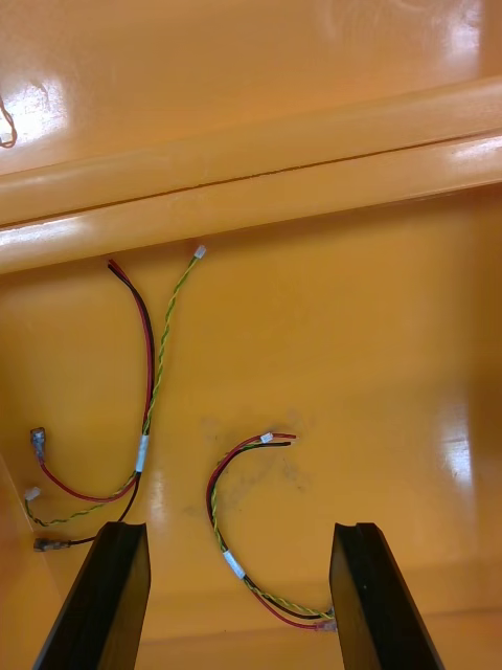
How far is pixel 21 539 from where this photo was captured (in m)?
0.253

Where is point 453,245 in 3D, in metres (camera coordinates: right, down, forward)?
(0.104, -0.044, 0.201)

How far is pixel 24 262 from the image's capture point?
14.3 centimetres

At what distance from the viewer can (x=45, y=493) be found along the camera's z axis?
0.250m

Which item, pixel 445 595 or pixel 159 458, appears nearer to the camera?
pixel 159 458

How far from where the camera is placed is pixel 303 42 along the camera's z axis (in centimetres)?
17.5

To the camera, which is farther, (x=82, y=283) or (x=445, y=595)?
(x=445, y=595)

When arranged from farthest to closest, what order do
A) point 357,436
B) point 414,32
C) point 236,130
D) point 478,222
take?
point 357,436
point 478,222
point 414,32
point 236,130

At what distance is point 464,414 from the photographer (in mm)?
228

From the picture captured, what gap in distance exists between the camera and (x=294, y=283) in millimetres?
208

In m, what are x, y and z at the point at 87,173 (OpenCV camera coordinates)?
(-0.050, -0.052, 0.133)

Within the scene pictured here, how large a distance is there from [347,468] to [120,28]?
246 millimetres

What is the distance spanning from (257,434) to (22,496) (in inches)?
5.94

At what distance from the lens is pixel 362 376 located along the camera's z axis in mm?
222

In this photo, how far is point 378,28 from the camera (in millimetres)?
173

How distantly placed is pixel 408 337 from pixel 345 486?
0.096 meters

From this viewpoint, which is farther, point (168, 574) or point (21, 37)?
point (168, 574)

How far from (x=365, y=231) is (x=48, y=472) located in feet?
0.735

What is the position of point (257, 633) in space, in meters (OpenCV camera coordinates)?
(0.011, 0.205, 0.280)

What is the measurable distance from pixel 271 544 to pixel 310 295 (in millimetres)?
160

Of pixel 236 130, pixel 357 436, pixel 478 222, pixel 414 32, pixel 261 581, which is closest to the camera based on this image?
pixel 236 130

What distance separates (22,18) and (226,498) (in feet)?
0.849

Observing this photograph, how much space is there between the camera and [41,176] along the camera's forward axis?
0.441 ft
